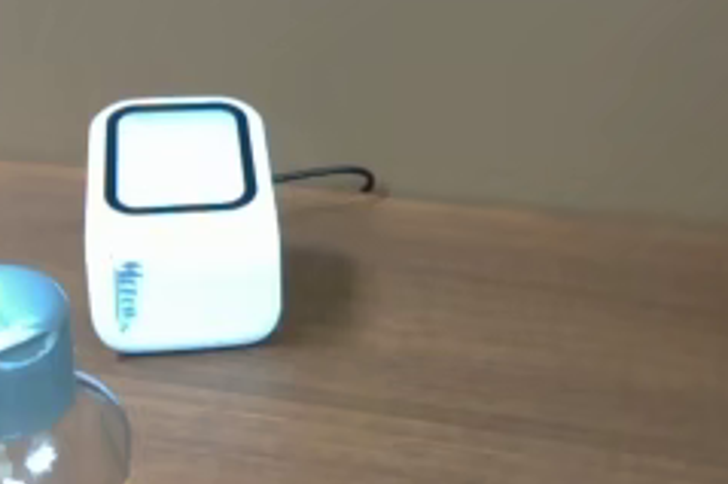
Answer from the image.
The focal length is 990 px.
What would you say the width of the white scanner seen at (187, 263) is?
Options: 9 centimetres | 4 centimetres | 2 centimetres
9 centimetres
